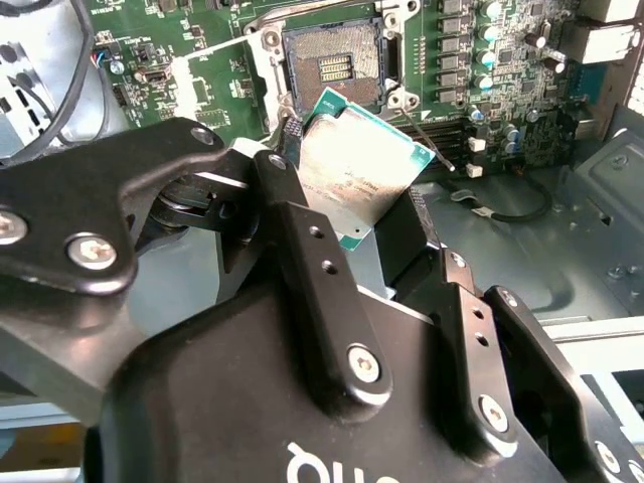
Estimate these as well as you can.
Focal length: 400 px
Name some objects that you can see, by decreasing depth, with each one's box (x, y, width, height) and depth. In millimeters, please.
1. black cable: [439, 171, 113, 53]; 287 mm
2. green motherboard: [90, 0, 498, 173]; 254 mm
3. black cable: [8, 68, 102, 79]; 235 mm
4. black cable: [2, 0, 92, 166]; 205 mm

